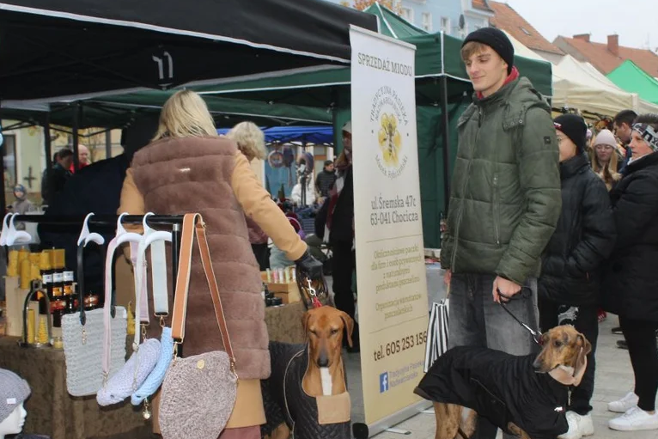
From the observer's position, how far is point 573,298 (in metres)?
4.50

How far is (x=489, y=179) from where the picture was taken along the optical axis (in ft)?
11.1

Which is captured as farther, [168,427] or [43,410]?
[43,410]

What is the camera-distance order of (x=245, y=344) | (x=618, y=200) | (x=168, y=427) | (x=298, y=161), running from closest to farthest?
1. (x=168, y=427)
2. (x=245, y=344)
3. (x=618, y=200)
4. (x=298, y=161)

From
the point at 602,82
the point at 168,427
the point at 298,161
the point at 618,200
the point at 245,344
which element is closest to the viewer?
the point at 168,427

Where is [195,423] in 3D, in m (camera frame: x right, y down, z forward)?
(-0.42, 0.64, 2.50)

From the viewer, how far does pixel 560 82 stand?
8.90m

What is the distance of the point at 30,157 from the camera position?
34317 mm

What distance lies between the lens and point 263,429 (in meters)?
3.44

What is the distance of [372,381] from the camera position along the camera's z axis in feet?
15.0

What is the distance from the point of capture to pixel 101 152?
109 ft

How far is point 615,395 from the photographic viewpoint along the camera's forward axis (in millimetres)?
5567

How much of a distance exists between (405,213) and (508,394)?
6.26ft

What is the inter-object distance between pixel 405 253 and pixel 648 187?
146 cm

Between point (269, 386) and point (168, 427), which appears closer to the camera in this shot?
point (168, 427)

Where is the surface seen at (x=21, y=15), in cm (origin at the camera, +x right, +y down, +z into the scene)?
(-126, -84, 330)

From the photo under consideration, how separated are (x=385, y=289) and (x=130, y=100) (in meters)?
5.19

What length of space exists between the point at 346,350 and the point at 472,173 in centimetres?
402

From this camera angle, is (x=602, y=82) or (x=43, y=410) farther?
(x=602, y=82)

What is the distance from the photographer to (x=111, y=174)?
4795mm

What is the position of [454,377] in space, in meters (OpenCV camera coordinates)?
(0.54, 0.68, 3.42)

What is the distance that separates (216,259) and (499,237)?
47.8 inches

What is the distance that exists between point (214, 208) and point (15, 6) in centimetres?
95
